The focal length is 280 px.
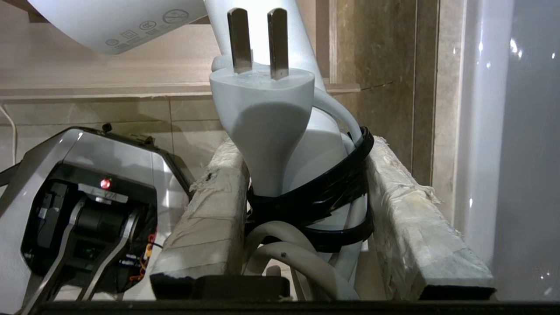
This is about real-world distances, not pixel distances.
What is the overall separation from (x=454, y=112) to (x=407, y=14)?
0.209 metres

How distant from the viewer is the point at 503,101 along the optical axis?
46.1 cm

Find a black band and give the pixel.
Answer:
[332, 193]

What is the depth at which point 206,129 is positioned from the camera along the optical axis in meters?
0.990

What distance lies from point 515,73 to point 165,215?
827 millimetres

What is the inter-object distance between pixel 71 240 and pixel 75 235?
0.017 metres

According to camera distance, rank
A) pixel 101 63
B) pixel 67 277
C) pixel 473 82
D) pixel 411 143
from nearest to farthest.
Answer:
pixel 473 82 → pixel 411 143 → pixel 101 63 → pixel 67 277

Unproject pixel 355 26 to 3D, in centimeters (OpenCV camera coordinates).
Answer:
(20.3, -36.4, 76.6)

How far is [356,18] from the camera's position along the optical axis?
0.749 meters

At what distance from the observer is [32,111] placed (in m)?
0.921

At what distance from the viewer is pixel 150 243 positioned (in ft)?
2.774

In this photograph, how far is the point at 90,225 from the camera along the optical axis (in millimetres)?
806

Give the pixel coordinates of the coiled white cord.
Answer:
[288, 253]

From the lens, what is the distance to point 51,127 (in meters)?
0.935

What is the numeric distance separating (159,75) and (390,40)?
0.554 m

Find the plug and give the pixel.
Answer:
[262, 122]

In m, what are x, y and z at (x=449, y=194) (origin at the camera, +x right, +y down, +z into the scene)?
(0.293, 0.061, 0.485)

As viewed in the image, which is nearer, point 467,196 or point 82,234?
point 467,196

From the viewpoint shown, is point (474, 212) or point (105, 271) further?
point (105, 271)

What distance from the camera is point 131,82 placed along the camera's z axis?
70.9cm
